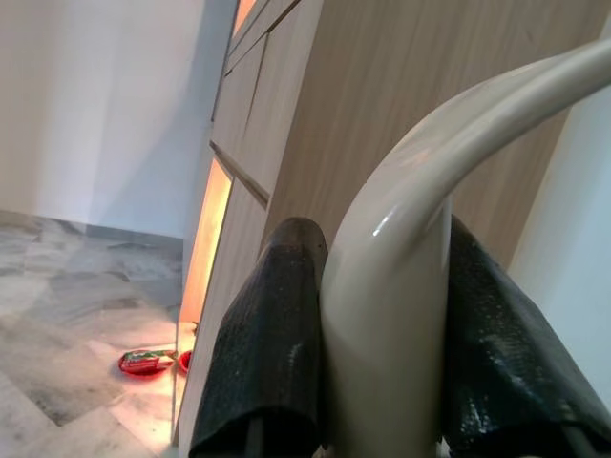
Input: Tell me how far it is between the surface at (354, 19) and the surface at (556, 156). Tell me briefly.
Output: As the crow flies, the surface at (354, 19) to the surface at (556, 156) is 437 mm.
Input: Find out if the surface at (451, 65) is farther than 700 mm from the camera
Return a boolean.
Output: False
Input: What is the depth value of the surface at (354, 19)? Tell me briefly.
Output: The surface at (354, 19) lies at roughly 482 mm from the camera.
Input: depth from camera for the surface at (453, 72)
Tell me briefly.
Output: Along the camera's viewing axis, the surface at (453, 72) is 538 mm out.
